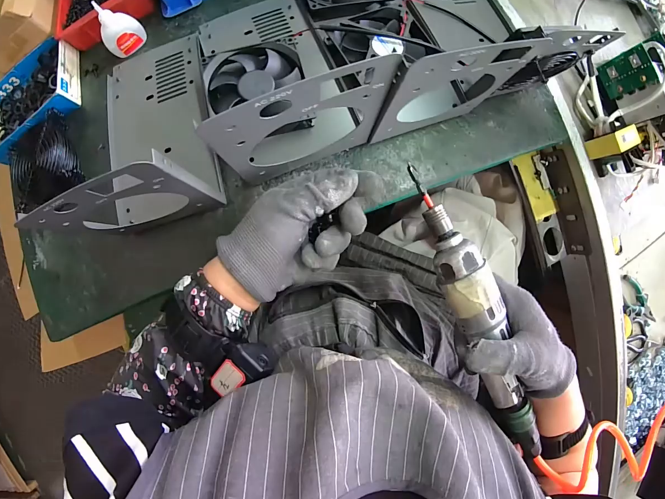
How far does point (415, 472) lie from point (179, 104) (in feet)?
1.23

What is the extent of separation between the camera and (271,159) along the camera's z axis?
30.6 centimetres

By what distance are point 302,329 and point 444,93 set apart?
0.29m

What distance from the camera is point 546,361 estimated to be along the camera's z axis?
0.21 metres

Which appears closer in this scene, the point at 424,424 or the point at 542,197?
the point at 424,424

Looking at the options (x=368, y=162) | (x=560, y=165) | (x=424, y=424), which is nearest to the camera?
(x=424, y=424)

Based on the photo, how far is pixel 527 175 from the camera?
0.41 metres

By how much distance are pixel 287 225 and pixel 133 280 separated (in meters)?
0.20

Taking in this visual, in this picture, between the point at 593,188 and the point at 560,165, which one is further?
the point at 560,165

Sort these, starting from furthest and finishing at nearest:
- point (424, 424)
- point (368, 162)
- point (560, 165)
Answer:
point (560, 165), point (368, 162), point (424, 424)

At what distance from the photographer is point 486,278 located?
23.4 centimetres

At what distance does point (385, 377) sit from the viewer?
0.672ft

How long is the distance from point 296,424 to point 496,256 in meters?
0.37

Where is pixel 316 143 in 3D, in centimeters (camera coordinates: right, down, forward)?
(-1.5, -9.9, 30.8)

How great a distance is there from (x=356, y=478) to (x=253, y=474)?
62 mm

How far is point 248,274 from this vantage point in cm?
24.5

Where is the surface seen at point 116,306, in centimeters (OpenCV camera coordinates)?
(-23.4, 6.1, 31.4)

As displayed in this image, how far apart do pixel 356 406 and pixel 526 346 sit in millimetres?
131

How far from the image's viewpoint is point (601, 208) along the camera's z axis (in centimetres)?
34.1

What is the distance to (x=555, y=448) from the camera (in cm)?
25.4

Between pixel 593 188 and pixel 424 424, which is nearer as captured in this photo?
pixel 424 424

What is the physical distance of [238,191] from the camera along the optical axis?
1.031ft

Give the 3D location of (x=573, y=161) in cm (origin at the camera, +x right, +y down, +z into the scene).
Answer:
(30.8, -11.5, 34.7)
